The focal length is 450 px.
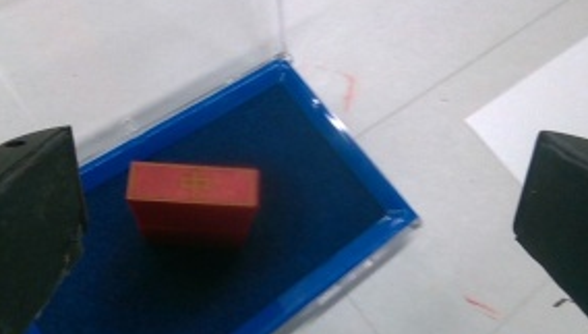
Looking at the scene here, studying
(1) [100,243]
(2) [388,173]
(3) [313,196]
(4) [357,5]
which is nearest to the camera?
(1) [100,243]

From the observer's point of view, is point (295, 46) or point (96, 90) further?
point (295, 46)

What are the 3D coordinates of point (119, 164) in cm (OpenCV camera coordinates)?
(-6.1, -0.1, 15.3)

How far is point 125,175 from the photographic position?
15.3 cm

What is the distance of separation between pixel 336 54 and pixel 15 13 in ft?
0.46

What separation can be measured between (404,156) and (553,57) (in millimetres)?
105

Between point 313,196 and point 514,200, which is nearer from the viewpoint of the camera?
point 313,196

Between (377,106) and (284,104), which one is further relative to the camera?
(377,106)

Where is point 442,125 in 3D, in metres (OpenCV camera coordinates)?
(0.065, -0.018, 0.204)

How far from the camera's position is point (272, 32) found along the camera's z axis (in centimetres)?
20.9

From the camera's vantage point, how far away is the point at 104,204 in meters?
0.15

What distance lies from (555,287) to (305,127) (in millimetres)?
118

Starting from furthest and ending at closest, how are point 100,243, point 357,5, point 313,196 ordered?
point 357,5 → point 313,196 → point 100,243

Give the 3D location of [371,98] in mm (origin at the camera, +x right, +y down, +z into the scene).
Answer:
(34, -30, 204)

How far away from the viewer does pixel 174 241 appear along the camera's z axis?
0.470 feet

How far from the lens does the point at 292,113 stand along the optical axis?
17.5 centimetres

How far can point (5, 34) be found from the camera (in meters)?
0.18

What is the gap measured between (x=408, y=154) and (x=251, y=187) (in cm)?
9.7

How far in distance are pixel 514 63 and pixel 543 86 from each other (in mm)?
17

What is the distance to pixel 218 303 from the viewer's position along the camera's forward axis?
14.1 cm

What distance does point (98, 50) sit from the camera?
189 mm

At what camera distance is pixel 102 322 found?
0.13 m

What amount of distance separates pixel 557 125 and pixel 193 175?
0.589 feet
